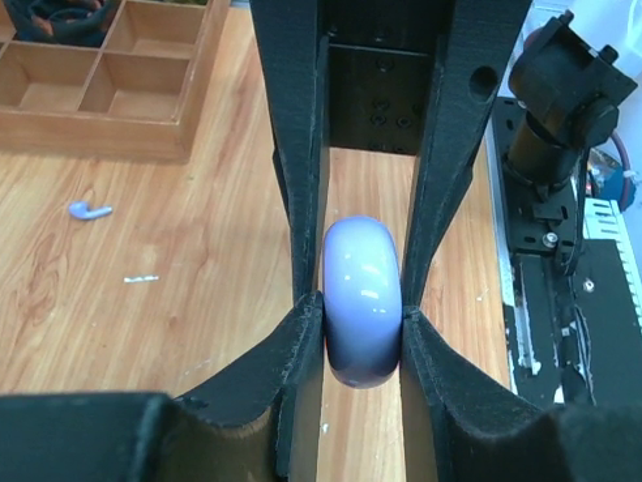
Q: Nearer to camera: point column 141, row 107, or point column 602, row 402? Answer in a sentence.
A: Point column 602, row 402 is nearer the lens.
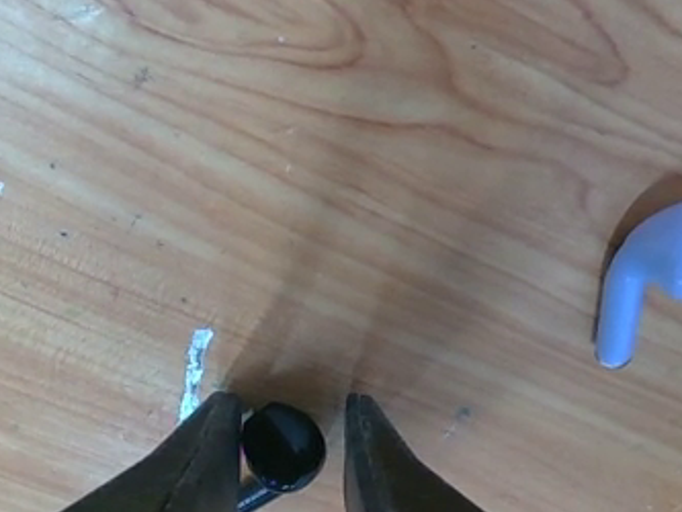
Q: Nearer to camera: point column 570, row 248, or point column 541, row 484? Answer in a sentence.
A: Point column 570, row 248 is nearer the lens.
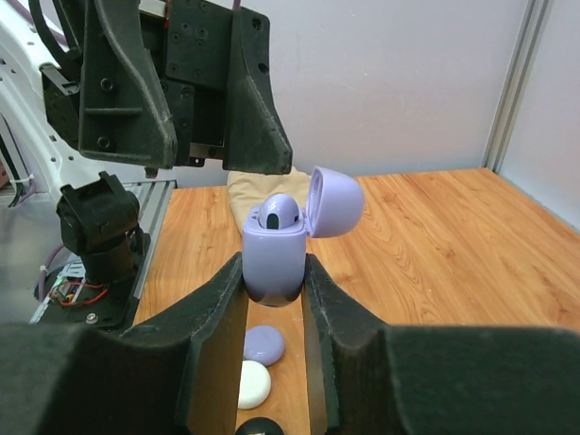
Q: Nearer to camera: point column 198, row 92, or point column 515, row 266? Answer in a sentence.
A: Point column 198, row 92 is nearer the lens.
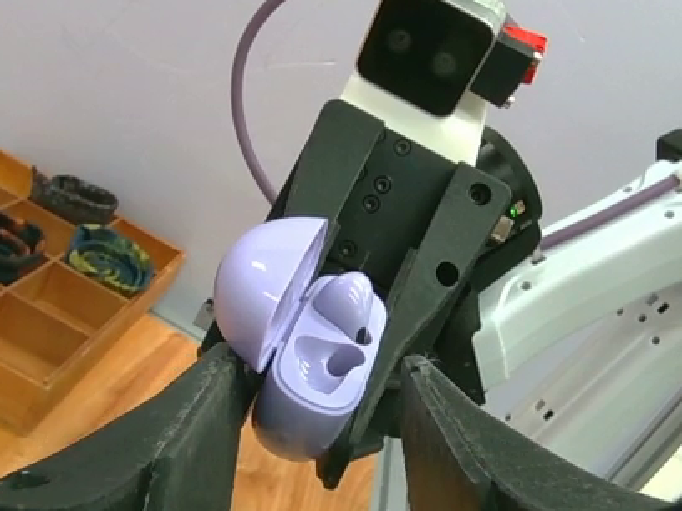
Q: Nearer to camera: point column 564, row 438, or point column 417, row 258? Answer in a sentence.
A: Point column 417, row 258 is nearer the lens.
